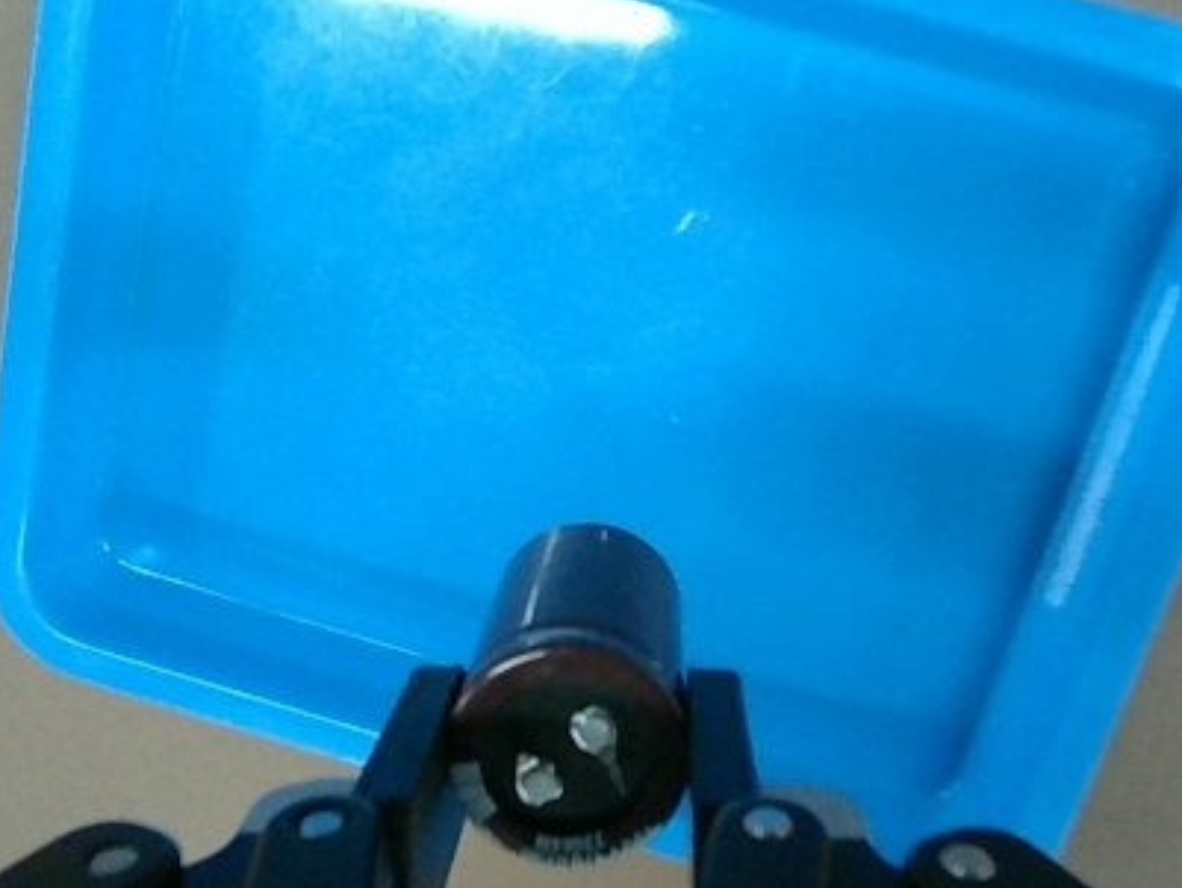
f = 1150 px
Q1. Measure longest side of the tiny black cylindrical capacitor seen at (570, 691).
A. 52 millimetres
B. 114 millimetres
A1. A

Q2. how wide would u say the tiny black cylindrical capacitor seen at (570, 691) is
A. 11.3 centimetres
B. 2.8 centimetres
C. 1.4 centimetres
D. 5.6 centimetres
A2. B

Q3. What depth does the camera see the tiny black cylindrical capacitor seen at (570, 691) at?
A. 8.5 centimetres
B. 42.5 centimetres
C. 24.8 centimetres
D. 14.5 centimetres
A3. D

